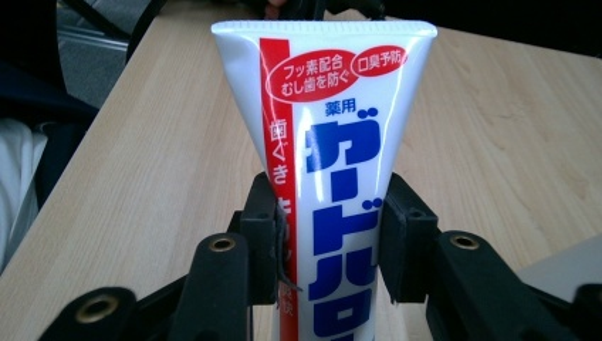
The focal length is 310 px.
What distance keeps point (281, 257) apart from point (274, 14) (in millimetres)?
254

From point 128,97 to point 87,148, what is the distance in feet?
0.182

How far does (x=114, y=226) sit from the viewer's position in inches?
7.41

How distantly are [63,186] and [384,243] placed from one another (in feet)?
0.682

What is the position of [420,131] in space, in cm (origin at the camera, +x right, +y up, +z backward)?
(11.2, 3.6, -28.6)

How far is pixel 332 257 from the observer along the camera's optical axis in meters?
0.085

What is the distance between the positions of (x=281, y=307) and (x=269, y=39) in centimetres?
7.4

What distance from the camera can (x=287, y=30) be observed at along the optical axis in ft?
0.218

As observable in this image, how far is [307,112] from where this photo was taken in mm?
72

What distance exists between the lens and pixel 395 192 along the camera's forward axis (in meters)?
0.086

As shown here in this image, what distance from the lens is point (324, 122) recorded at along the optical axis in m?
0.074

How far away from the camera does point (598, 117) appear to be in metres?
0.353

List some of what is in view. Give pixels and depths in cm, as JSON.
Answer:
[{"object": "white toothpaste tube", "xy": [334, 149], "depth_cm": 7.6}]

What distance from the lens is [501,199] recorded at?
257 millimetres

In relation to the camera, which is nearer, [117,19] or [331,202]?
[331,202]

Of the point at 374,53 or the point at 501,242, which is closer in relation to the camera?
the point at 374,53

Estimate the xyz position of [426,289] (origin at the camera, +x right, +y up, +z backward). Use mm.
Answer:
(32, -30, -77)

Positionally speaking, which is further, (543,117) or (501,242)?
(543,117)
